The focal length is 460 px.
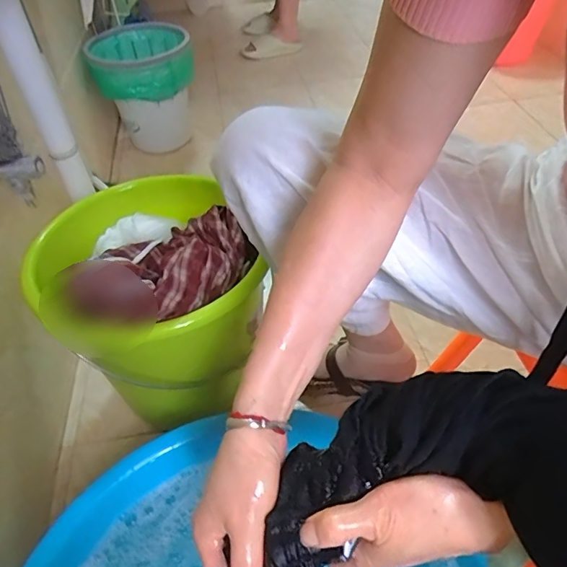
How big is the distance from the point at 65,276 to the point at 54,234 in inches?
5.43

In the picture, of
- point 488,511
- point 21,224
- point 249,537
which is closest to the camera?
point 488,511

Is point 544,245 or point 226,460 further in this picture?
point 544,245

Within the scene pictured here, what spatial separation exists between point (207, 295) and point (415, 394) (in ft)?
0.979

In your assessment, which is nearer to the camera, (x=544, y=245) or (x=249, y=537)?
(x=249, y=537)

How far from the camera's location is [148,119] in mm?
1190

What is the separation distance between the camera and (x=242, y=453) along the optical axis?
0.317 m

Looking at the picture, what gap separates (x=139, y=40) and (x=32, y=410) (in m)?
1.043

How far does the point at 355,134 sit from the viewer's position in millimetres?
342

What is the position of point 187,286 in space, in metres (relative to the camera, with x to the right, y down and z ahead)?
(-0.106, 0.003, 0.505)

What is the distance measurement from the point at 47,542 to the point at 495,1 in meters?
0.594

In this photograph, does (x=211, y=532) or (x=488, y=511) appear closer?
(x=488, y=511)

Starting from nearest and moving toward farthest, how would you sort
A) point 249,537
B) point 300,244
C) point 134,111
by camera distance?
1. point 249,537
2. point 300,244
3. point 134,111

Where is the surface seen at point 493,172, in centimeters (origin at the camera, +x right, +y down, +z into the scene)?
(19.9, -10.6, 43.4)

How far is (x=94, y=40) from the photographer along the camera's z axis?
3.876 feet

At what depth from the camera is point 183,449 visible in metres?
0.549

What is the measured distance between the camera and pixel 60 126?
3.360 feet

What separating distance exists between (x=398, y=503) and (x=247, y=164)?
0.306m

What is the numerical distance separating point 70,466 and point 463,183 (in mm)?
672

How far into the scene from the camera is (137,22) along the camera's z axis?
4.238 ft

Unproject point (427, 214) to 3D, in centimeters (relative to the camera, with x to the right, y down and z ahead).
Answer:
(13.1, -6.2, 41.5)

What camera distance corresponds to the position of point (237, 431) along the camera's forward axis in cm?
32.5

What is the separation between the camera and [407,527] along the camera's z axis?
11.02 inches
